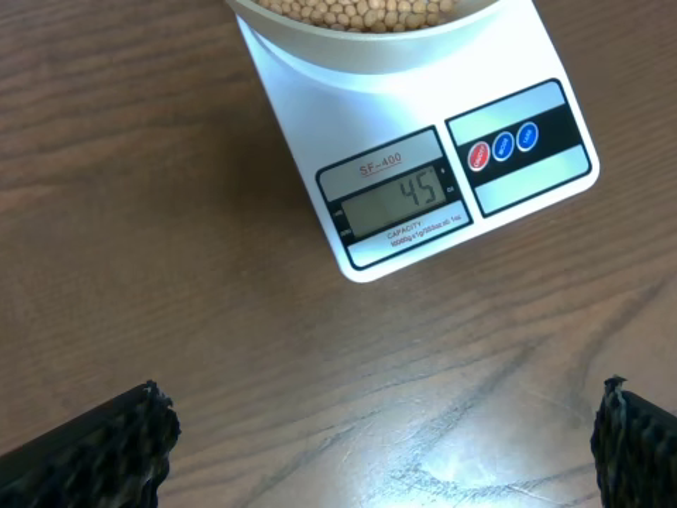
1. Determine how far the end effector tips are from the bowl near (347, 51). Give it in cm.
12.9cm
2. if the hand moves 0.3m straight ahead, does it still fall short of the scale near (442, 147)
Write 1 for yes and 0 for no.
0
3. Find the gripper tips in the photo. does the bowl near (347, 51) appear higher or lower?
higher
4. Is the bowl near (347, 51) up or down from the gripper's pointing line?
up
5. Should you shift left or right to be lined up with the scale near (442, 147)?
right
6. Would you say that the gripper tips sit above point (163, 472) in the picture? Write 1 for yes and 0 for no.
1
